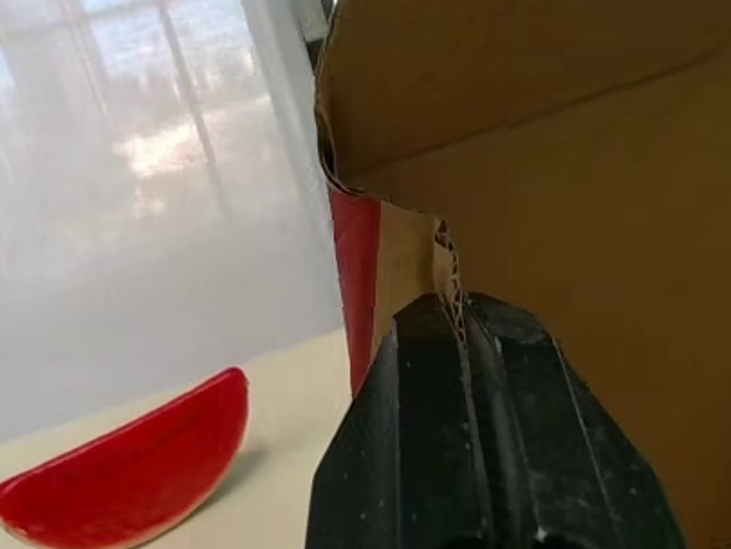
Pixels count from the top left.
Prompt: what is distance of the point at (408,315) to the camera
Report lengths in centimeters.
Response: Approximately 8.5 centimeters.

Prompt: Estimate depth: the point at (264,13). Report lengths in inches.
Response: Approximately 27.9 inches.

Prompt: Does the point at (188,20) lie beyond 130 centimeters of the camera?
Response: No.

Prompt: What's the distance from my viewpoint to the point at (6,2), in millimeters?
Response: Approximately 667 millimeters.

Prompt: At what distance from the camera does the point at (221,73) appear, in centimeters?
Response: Approximately 72.3 centimeters.

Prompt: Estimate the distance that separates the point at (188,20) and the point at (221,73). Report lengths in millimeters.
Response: Approximately 58 millimeters.

